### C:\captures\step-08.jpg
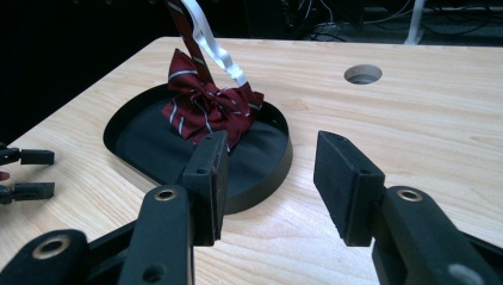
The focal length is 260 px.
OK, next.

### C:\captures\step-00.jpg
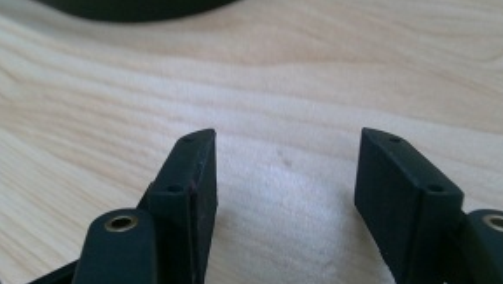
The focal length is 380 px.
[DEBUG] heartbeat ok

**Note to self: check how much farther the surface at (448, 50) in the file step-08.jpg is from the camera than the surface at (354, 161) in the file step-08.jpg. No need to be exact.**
Approx. 274 mm.

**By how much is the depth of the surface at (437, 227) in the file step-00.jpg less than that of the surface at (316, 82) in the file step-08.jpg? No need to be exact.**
308 mm.

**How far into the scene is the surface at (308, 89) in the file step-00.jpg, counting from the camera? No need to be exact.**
Approx. 136 mm.

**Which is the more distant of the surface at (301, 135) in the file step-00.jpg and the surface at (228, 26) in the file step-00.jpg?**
The surface at (228, 26) in the file step-00.jpg.

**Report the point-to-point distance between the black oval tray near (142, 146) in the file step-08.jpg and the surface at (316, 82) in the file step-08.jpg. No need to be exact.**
Approx. 270 mm.

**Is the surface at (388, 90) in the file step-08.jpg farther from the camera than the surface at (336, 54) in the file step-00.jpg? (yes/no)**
Yes.

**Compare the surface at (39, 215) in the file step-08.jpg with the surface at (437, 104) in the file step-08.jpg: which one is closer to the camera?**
The surface at (437, 104) in the file step-08.jpg.

